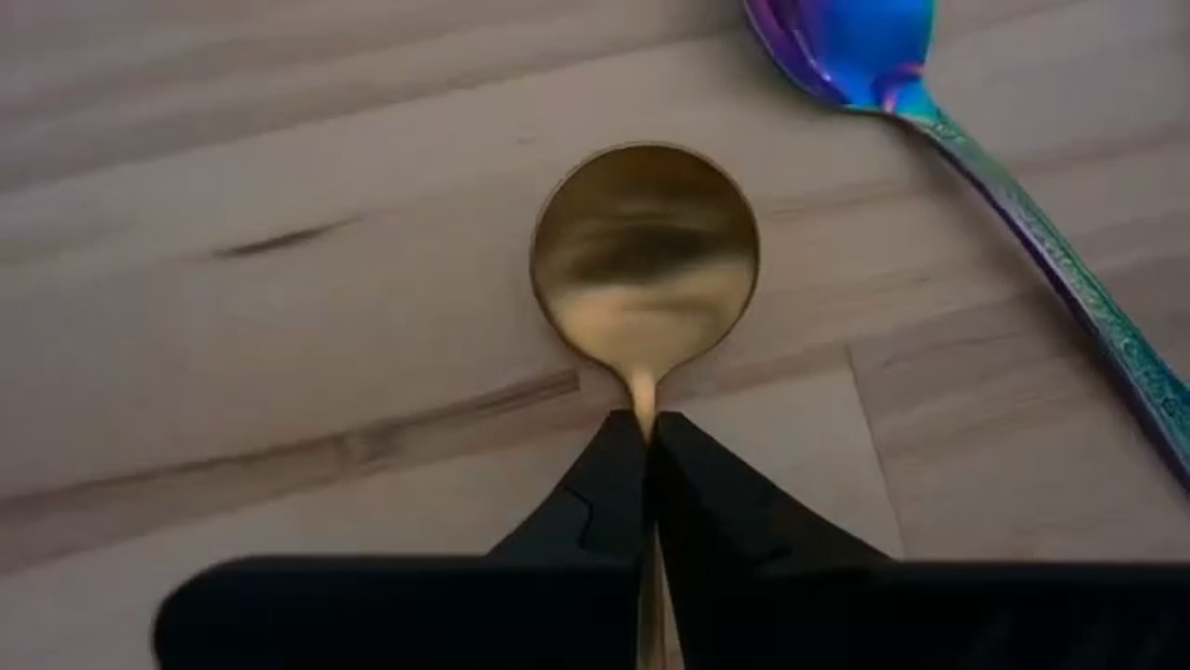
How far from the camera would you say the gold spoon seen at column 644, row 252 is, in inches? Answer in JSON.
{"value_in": 4.2}

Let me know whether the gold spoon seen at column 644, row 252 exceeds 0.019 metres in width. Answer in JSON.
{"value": true}

